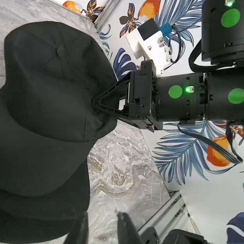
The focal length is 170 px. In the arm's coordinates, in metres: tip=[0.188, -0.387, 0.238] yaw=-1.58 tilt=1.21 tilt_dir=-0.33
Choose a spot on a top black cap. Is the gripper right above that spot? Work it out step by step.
Top black cap: at (36, 104)
Where the gripper would land: (2, 243)
Error right in the picture: about -0.034 m, ignoring height (the point only appears right of the landing spot because of the viewpoint)
Error up in the picture: about 0.137 m
Picture right, in the arm's axes = (cos(yaw), sin(yaw)) = (cos(-1.58), sin(-1.58)) = (-0.009, -1.000)
Picture up, in the arm's axes = (-sin(yaw), cos(yaw)) = (1.000, -0.009)
Move = error right * picture right + error up * picture up = -0.034 * (-0.009, -1.000) + 0.137 * (1.000, -0.009) = (0.137, 0.033) m
Goal = tip + move = (0.188, -0.387) + (0.137, 0.033) = (0.325, -0.354) m
Distance to move = sqrt(0.137^2 + 0.033^2) = 0.141 m
Lined up (within 0.02 m)? 0.141 >= 0.02, so no
